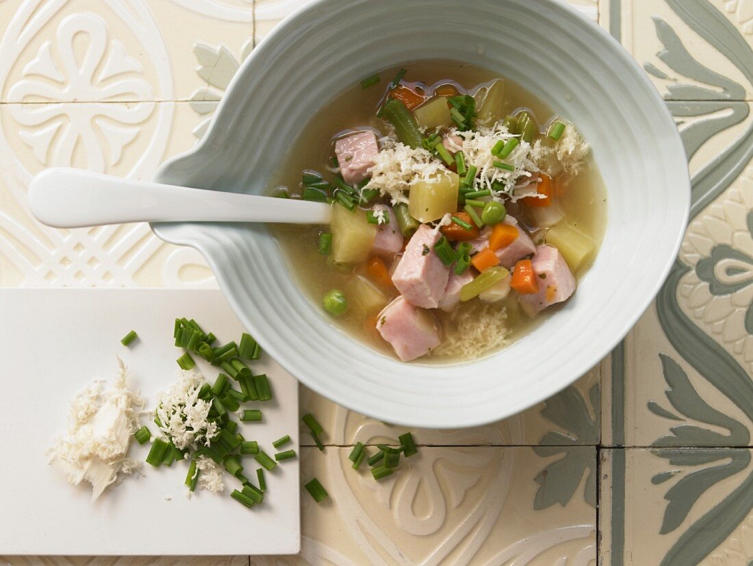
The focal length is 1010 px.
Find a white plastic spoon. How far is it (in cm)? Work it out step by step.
Pixel: (152, 203)
Edge pixels: (29, 194), (331, 212)
Size in pixels = sqrt((331 - 29)^2 + (212 - 194)^2) = 303 px
Actual size ≈ 10.9 cm
Distance = focal length * actual size / size in pixels = 1010 * 10.9 / 303 = 36.3 cm
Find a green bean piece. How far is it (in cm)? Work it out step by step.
Pixel: (402, 122)
Edge pixels: (388, 100), (418, 147)
Size in pixels = sqrt((418 - 388)^2 + (147 - 100)^2) = 56 px
Actual size ≈ 2.3 cm
Distance = focal length * actual size / size in pixels = 1010 * 2.3 / 56 = 41.5 cm
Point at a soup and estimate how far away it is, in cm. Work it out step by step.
Pixel: (439, 210)
Edge pixels: (270, 192), (604, 215)
Size in pixels = sqrt((604 - 270)^2 + (215 - 192)^2) = 335 px
Actual size ≈ 13.7 cm
Distance = focal length * actual size / size in pixels = 1010 * 13.7 / 335 = 41.3 cm
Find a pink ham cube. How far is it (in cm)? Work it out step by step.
Pixel: (422, 271)
Edge pixels: (422, 224), (422, 307)
Size in pixels = 307 - 224 = 83 px
Actual size ≈ 3.3 cm
Distance = focal length * actual size / size in pixels = 1010 * 3.3 / 83 = 40.2 cm
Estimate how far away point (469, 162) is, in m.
0.403
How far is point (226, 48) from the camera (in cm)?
43.9
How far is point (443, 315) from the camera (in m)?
0.419
